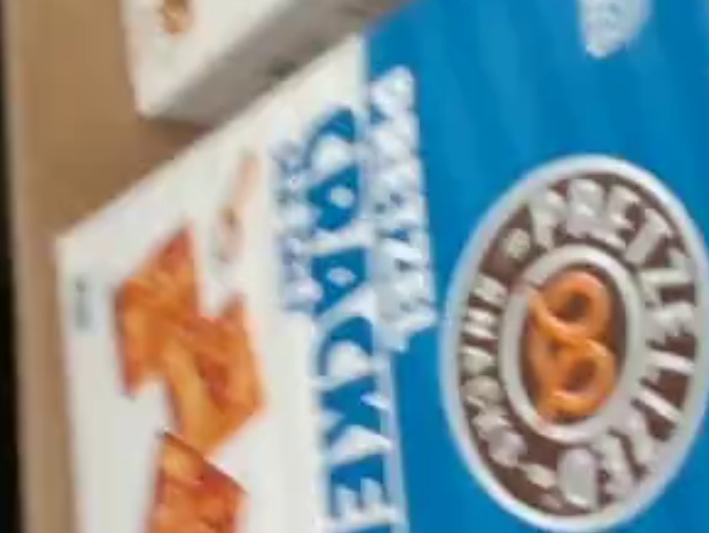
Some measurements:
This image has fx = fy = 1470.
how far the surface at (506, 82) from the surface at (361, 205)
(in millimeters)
42 mm.
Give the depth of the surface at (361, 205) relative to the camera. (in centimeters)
26.9 cm.
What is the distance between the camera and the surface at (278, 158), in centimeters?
29.4 cm.
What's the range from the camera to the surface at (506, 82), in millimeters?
240 mm.
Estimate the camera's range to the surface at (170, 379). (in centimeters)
32.2 cm.
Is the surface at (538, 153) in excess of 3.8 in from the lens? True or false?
True.
